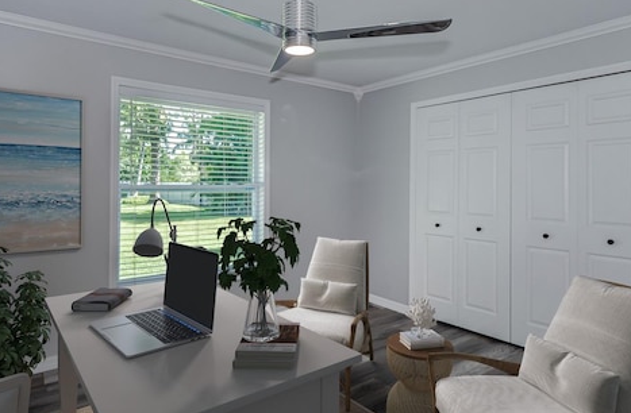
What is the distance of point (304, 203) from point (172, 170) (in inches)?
59.3

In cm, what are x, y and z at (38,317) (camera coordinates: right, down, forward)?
(-167, 67, 252)

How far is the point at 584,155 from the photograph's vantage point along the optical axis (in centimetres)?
329

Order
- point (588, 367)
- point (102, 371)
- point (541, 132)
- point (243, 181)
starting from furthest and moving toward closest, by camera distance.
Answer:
point (243, 181)
point (541, 132)
point (588, 367)
point (102, 371)

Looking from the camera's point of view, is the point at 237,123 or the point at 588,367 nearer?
the point at 588,367

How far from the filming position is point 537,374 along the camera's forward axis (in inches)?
79.1

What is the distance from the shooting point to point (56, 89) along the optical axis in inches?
122

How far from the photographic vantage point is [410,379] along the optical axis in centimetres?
243

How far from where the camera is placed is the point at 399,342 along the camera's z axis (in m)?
2.59

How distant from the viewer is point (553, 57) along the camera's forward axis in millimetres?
3431

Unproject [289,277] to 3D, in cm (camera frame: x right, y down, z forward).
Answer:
(-28, 76, 458)

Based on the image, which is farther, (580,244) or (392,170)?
(392,170)

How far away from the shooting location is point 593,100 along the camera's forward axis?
3.23 meters

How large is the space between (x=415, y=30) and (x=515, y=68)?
2244mm

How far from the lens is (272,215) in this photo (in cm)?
437

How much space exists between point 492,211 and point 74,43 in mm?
3819

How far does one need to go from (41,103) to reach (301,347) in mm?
2752

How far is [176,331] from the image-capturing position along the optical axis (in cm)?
166

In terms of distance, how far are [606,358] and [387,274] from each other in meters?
3.14

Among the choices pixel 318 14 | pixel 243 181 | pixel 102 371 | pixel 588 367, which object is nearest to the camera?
pixel 102 371

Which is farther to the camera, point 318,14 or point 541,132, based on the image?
point 541,132

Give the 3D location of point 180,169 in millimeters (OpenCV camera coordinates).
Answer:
(-1238, -344, 3803)

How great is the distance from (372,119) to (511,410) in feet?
12.2
